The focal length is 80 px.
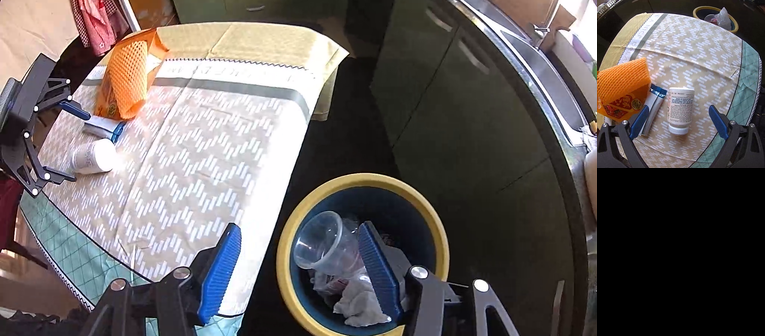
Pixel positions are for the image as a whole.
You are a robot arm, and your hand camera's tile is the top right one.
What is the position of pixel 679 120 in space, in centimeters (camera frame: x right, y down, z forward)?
(-0.3, 6.9, 14.1)

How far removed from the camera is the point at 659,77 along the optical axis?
0.196 metres

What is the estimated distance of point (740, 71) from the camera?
183 mm

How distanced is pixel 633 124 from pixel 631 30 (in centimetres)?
36.5

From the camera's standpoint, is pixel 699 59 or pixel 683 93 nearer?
pixel 683 93

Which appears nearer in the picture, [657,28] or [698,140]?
[698,140]

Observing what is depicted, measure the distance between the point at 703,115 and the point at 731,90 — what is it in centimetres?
9.8

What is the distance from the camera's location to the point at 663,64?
200 millimetres

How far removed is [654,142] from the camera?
0.170 metres

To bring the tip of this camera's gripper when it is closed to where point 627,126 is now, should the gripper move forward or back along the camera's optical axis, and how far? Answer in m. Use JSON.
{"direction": "back", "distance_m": 0.065}

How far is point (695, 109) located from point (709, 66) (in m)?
0.113

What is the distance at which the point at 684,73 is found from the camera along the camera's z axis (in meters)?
0.194

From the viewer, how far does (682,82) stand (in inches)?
7.50

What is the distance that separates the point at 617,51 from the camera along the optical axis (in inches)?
8.79

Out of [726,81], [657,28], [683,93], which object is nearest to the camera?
[683,93]

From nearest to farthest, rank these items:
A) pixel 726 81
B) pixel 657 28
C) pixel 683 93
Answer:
pixel 683 93 < pixel 726 81 < pixel 657 28

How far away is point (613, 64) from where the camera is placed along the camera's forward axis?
0.216 metres

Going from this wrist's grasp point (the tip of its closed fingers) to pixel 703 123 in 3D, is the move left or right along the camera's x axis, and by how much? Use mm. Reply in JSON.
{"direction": "right", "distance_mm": 63}

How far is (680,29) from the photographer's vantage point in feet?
0.711

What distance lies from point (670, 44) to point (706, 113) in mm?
211

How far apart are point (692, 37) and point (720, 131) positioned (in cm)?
24.0

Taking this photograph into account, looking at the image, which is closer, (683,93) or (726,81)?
(683,93)

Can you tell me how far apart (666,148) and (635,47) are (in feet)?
1.094

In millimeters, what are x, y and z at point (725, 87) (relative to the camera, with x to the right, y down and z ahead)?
(113, 9, 182)

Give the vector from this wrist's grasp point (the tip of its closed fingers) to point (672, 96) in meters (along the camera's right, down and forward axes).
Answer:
(-0.012, -0.012, 0.023)

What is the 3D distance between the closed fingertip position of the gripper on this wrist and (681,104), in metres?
0.017

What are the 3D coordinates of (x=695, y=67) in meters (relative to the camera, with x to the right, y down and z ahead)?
(0.037, -0.041, 0.194)
